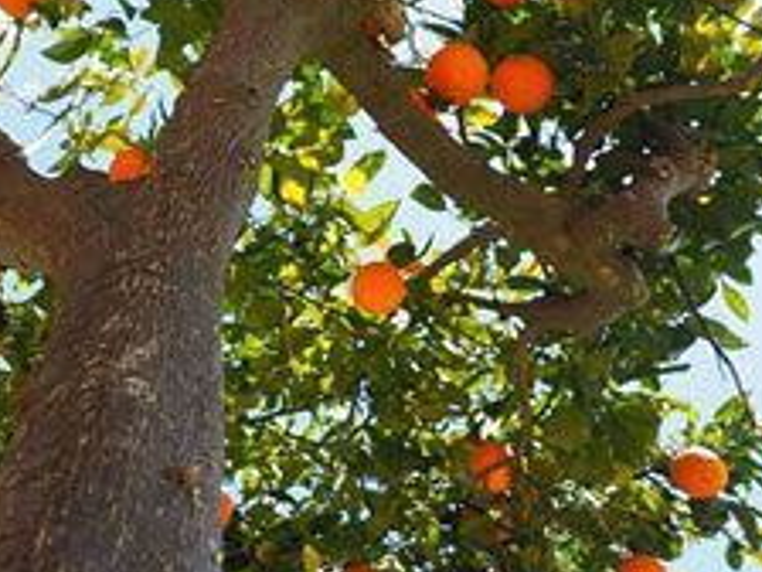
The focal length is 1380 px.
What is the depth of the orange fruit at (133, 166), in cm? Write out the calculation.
Endpoints: (109, 164), (153, 164)
Real size ≈ 9.1 cm
Size in pixels = 153 − 109 = 44 px
Depth = focal length × real size ÷ size in pixels = 1380 × 9.1 ÷ 44 = 285.4 cm
